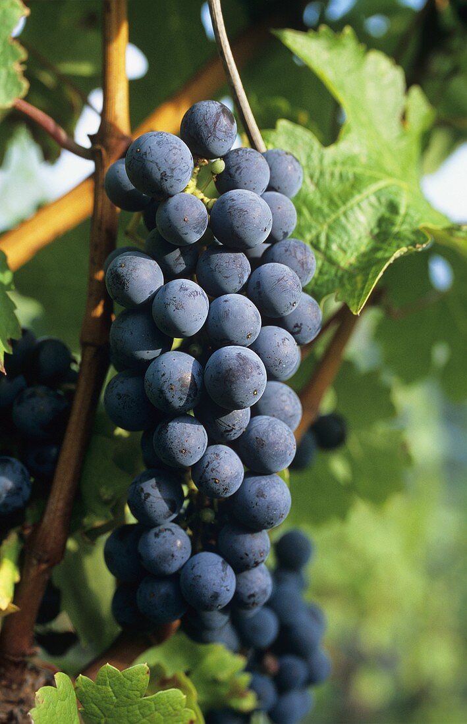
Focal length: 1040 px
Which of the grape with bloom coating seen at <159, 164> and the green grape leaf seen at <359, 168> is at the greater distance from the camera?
Probably the green grape leaf.

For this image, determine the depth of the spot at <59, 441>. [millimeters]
About 249mm.

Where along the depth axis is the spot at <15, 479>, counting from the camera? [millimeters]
It's 239mm away.

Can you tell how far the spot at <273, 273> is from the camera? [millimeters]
Approximately 229mm.

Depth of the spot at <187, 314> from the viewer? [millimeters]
That's 220mm.

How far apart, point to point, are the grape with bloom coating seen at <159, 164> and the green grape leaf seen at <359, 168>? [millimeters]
Estimated: 86mm.

